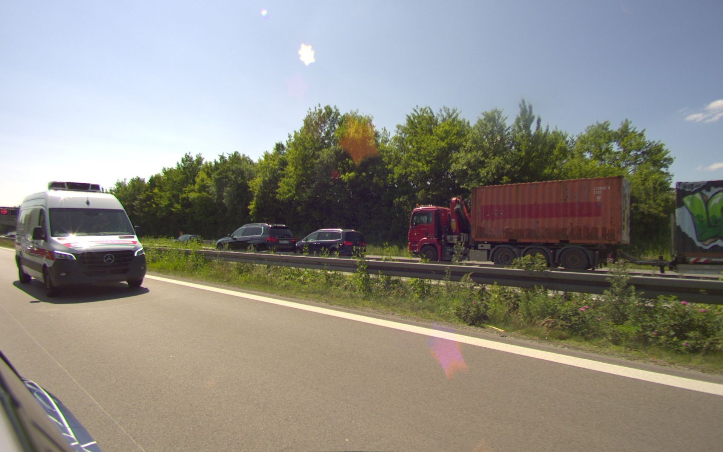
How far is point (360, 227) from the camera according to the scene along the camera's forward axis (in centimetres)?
4133

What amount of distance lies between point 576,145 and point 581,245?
20103 mm

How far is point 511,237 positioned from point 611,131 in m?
23.5

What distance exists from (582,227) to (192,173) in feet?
205

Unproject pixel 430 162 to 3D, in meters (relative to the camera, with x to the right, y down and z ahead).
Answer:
(6.78, -5.46, 34.10)

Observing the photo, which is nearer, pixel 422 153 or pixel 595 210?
pixel 595 210

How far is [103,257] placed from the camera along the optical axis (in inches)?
439

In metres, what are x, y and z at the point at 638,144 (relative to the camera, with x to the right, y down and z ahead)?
(22.79, -6.31, 30.26)

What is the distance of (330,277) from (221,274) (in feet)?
12.6

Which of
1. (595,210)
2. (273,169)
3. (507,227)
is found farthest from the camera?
(273,169)

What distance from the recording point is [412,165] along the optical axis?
3483 centimetres

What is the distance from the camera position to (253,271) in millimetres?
11936

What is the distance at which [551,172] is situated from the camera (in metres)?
29.5

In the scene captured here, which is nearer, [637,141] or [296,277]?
[296,277]

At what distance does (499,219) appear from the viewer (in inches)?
712

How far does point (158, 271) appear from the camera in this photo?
13.8 metres

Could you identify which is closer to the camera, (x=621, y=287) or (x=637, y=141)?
(x=621, y=287)

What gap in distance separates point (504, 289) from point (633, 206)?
993 cm

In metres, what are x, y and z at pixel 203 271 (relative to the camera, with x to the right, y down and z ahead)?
(-5.27, 1.56, 13.02)

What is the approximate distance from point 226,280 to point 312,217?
32.6 metres

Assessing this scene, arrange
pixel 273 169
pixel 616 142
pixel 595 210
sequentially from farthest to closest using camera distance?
1. pixel 273 169
2. pixel 616 142
3. pixel 595 210

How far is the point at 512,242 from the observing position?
1717 cm

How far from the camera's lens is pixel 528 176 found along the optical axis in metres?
26.6
